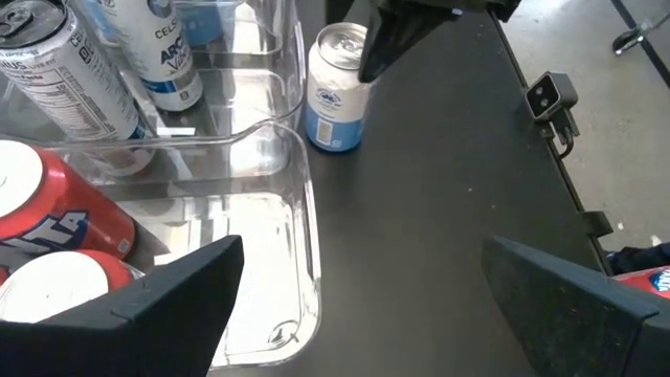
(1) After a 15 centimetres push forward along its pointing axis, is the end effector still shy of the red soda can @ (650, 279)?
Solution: No
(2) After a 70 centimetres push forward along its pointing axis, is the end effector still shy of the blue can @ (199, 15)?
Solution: No
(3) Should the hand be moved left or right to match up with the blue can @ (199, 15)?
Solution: Left
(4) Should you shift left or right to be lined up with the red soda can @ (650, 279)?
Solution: Right
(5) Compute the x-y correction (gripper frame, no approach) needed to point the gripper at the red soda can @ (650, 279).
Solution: Right 21.5 centimetres, down 8.6 centimetres
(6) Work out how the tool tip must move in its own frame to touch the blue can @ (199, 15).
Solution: Left 16.6 centimetres, up 11.3 centimetres, forward 32.3 centimetres
